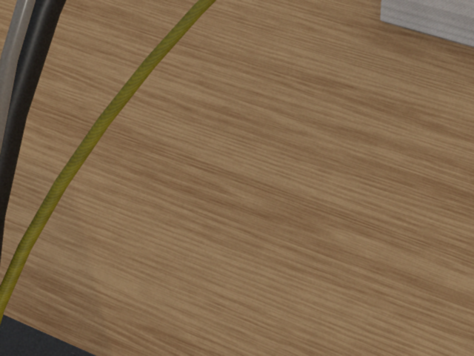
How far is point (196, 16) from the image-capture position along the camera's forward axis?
1.263ft

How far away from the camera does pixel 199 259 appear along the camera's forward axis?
19.49 inches

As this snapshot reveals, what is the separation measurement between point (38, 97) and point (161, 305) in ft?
0.488

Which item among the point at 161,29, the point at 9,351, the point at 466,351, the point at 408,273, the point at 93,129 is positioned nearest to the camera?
the point at 93,129

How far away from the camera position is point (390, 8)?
0.623 m

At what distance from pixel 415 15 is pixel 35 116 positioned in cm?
18.2

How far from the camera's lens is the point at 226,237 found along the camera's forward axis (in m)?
0.505

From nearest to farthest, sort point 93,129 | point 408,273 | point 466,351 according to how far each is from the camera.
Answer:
point 93,129 < point 466,351 < point 408,273

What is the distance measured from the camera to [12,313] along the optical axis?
47.3cm

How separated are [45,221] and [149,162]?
0.191m

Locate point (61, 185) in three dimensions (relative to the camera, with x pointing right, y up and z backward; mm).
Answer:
(-47, -2, -355)

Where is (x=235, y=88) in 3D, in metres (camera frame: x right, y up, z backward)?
(-0.001, 0.039, -0.588)

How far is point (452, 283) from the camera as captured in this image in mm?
482

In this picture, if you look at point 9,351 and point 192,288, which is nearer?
point 9,351

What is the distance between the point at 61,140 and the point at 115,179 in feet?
0.121

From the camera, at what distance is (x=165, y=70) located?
601 mm

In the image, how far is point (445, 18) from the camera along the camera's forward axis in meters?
0.610

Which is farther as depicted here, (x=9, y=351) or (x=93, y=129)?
(x=9, y=351)

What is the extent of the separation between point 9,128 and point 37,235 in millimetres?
32

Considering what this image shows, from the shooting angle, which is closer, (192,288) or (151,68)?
(151,68)

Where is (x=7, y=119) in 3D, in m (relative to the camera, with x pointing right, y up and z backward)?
(-0.058, 0.015, -0.338)

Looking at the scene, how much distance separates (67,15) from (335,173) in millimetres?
178

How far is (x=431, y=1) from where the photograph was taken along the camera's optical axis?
1.997 feet
